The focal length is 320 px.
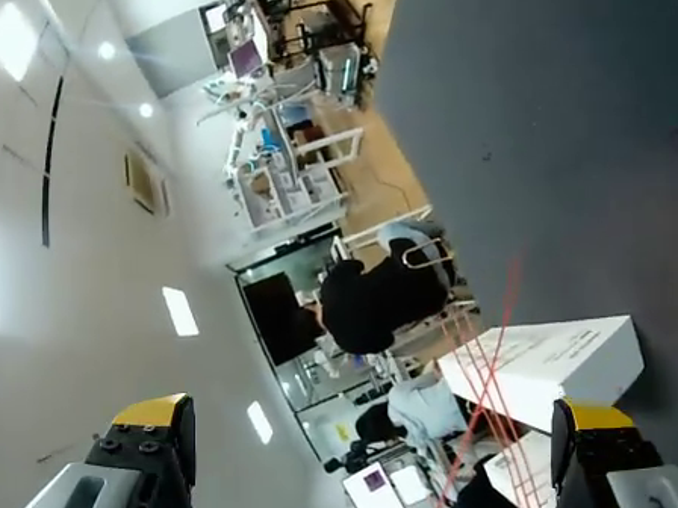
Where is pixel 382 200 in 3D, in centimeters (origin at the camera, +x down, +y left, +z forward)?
(-56.0, -44.2, 326.7)

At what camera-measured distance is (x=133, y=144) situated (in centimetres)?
342.7

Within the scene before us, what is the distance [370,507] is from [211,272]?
4.35 m

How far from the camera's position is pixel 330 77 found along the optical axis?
86.95 inches

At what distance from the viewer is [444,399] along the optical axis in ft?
4.38

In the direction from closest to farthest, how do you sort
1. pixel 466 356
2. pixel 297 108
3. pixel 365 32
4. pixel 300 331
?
pixel 466 356 < pixel 300 331 < pixel 365 32 < pixel 297 108

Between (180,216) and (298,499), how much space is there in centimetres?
481.6

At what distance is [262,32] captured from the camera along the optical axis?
1.66 meters

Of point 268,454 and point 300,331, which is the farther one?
point 268,454

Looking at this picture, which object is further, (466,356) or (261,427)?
(261,427)

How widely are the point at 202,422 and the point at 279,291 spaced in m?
1.84

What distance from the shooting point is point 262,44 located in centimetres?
174.9

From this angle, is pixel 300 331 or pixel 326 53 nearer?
pixel 300 331

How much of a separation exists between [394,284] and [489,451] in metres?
1.18

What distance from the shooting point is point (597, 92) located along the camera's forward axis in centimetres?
16.0

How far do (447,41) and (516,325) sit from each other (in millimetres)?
390

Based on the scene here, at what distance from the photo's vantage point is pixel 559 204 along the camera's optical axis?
25.1 cm

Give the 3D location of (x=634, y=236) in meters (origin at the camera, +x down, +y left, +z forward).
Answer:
(-0.017, -0.234, 0.173)

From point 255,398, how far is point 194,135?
4.49 m

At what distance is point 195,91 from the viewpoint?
4841 millimetres

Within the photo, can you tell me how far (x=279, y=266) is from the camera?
6.14m

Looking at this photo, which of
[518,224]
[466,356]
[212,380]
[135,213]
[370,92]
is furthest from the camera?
[212,380]

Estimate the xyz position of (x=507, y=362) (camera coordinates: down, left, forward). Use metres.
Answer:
(0.112, -0.173, 0.284)
